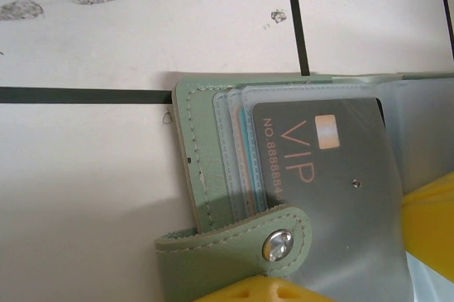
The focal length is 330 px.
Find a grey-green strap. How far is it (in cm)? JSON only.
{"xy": [199, 263], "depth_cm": 8.0}
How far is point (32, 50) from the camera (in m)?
0.078
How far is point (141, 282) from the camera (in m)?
0.085
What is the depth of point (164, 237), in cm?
8.7
